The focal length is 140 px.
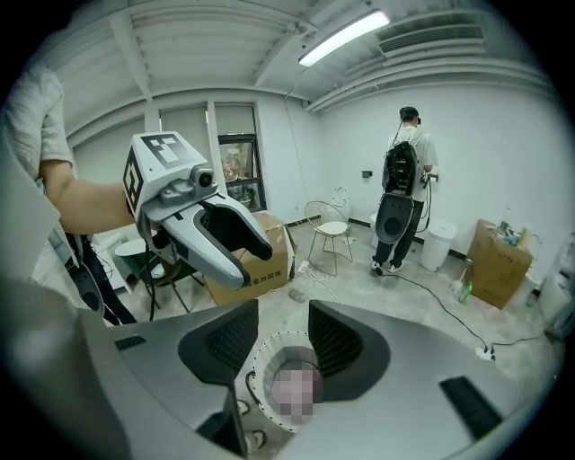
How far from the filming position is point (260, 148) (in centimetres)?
230.6

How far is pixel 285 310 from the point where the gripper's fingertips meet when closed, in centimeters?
119.4

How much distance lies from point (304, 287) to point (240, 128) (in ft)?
9.240

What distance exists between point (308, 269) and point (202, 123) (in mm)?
2870

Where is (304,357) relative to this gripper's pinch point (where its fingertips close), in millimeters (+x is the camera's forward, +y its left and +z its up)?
(485, -121, -628)

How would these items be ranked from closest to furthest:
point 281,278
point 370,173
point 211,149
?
1. point 281,278
2. point 211,149
3. point 370,173

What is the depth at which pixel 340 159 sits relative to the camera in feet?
8.499

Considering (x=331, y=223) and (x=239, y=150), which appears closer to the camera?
(x=331, y=223)

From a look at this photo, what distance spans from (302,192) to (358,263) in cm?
193.3

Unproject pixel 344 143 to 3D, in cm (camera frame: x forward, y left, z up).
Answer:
(236.4, -126.5, 188.7)

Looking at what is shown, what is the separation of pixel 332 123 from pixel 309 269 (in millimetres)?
3024

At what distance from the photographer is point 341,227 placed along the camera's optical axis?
1.471 meters

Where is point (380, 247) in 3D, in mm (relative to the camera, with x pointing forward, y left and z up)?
(1247, -1022, -142)

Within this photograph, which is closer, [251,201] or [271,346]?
[271,346]

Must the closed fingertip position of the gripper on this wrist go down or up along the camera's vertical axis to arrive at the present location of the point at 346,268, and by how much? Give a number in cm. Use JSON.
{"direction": "down", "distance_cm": 36.2}

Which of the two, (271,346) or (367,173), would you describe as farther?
(367,173)

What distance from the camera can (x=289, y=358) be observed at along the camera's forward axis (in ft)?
1.993

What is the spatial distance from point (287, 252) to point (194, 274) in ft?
4.570

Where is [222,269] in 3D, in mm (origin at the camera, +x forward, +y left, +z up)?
(102, 49, -28)

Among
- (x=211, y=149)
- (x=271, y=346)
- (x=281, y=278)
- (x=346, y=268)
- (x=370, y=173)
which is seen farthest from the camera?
(x=370, y=173)

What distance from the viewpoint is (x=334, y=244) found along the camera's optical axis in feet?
6.796

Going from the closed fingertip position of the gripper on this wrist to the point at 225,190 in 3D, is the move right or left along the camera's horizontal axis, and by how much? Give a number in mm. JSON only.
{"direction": "left", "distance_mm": 962}

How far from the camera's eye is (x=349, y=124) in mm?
2100

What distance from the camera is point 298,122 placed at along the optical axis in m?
2.351

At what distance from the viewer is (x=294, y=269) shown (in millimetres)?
1425

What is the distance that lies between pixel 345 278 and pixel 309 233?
1316 millimetres

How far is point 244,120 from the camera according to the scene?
6.753 feet
